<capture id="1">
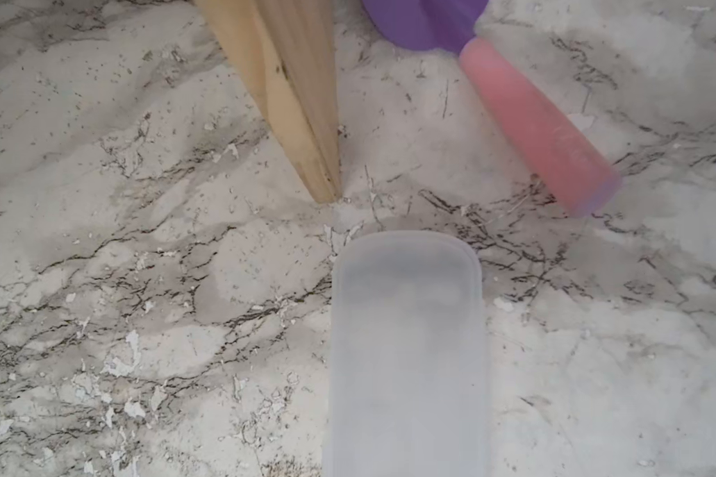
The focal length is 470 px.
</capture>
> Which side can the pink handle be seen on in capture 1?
Right.
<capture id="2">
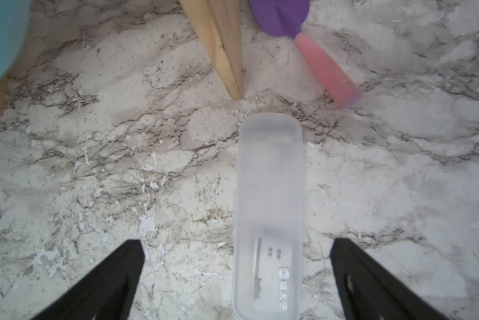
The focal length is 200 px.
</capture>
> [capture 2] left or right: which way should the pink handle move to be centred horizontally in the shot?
Left.
